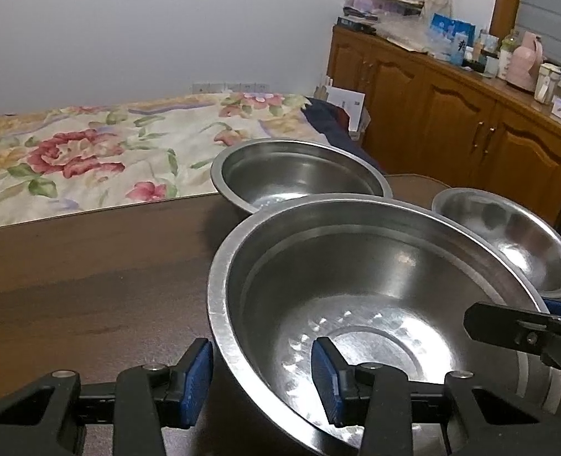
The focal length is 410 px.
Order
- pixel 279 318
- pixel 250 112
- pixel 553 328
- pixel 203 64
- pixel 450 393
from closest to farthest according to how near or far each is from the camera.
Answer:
pixel 450 393 → pixel 553 328 → pixel 279 318 → pixel 250 112 → pixel 203 64

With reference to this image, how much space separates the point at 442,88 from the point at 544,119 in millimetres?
484

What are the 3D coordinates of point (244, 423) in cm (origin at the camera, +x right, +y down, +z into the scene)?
(-1.6, 9.2, 17.9)

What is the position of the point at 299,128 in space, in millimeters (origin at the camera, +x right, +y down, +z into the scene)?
(59, -305, 1246)

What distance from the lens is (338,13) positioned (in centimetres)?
206.3

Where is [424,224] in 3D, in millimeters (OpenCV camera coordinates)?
(90, -3, 249)

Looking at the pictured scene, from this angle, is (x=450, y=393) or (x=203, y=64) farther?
(x=203, y=64)

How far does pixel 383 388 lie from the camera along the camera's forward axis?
8.6 centimetres

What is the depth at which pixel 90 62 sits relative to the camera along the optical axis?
171.5 centimetres

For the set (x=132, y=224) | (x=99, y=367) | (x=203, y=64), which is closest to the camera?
(x=99, y=367)

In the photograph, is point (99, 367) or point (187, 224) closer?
point (99, 367)

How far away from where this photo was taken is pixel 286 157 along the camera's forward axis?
33.9 centimetres

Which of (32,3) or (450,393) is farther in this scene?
(32,3)

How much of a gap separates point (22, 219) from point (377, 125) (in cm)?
162.9

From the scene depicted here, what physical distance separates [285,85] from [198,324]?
7.116 ft

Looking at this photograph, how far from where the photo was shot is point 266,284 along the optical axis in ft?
0.720

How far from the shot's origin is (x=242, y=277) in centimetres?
20.1

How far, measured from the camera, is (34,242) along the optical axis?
25.9cm

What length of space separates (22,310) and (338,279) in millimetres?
194

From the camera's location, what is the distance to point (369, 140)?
6.533 ft

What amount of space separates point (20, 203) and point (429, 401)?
2.891ft

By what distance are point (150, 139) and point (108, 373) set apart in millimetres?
969

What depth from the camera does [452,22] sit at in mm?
1674
